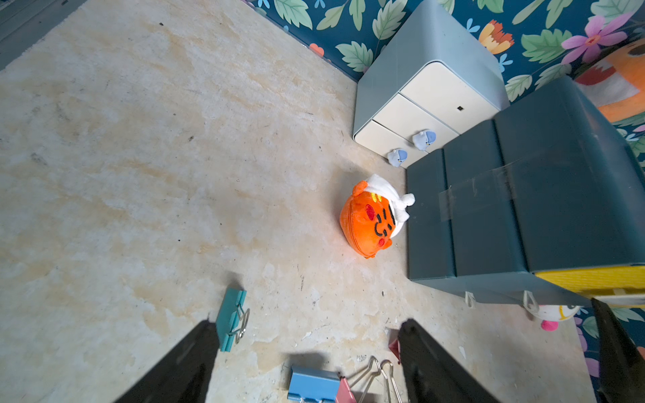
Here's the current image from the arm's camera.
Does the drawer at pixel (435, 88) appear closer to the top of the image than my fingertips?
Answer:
Yes.
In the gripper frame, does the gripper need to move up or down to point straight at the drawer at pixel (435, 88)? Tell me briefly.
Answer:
Go up.
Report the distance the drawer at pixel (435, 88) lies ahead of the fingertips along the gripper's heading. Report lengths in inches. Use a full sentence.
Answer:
Along the gripper's pointing direction, the drawer at pixel (435, 88) lies ahead of the fingertips by 10.3 in.
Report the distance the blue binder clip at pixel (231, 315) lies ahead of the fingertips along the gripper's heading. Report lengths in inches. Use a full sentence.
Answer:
Along the gripper's pointing direction, the blue binder clip at pixel (231, 315) lies ahead of the fingertips by 3.4 in.
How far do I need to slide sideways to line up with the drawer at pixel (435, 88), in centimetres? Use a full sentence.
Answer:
Laterally, the drawer at pixel (435, 88) lies away from the gripper tips by 16.0 cm right.
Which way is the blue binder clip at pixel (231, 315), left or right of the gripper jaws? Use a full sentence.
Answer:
Relative to the end effector, the blue binder clip at pixel (231, 315) falls on the left.
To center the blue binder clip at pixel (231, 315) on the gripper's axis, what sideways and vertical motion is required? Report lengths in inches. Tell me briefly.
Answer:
Move the gripper 3.1 in left and 4.1 in down.
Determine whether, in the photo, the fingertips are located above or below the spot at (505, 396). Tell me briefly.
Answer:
The fingertips appear above the spot at (505, 396) in the photo.
